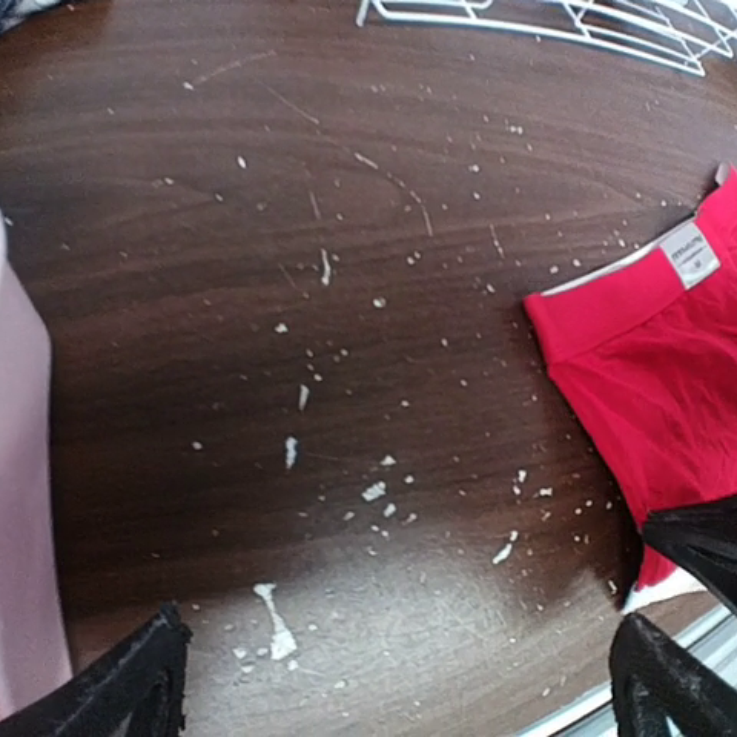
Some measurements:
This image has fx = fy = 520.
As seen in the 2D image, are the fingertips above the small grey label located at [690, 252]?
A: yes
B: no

B

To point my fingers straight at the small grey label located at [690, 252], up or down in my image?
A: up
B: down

A

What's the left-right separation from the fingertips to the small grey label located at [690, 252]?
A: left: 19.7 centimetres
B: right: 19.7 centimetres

B

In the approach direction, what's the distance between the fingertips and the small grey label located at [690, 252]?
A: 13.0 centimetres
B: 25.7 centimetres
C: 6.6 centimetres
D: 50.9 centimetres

B

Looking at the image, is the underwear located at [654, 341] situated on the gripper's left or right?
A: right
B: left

A

